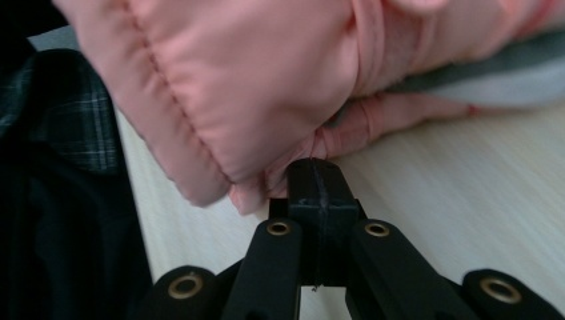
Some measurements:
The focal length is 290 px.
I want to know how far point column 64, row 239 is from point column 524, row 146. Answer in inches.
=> 10.9
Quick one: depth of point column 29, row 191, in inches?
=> 8.5
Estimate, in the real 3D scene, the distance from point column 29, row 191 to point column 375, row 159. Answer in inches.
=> 9.8
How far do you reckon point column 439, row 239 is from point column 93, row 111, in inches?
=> 11.2
